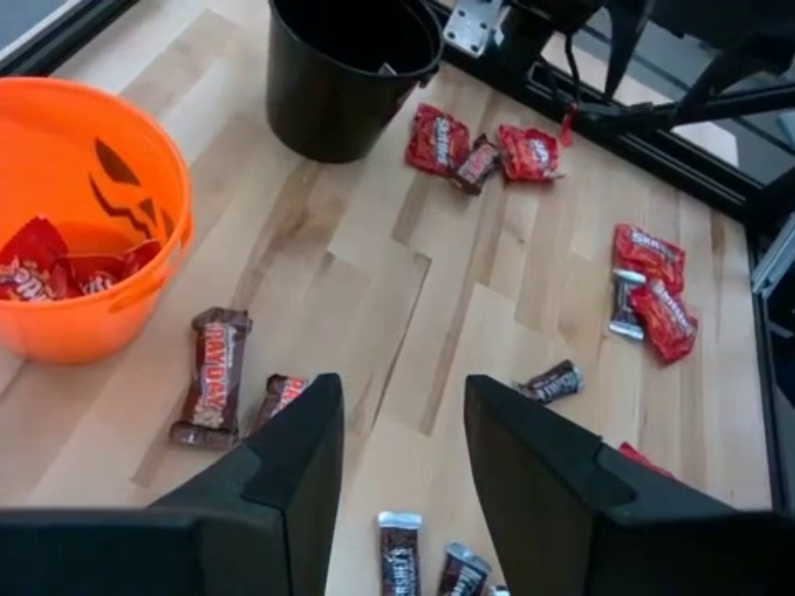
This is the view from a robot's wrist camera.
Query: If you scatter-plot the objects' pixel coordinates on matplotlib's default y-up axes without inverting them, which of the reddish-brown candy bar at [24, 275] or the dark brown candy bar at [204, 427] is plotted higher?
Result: the dark brown candy bar
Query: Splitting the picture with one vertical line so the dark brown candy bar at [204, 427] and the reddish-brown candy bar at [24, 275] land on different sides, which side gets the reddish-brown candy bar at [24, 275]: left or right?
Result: left
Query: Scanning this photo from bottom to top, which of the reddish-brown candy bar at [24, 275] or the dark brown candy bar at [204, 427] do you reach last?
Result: the reddish-brown candy bar
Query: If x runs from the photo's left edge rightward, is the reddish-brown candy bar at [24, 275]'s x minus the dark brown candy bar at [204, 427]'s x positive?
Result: no
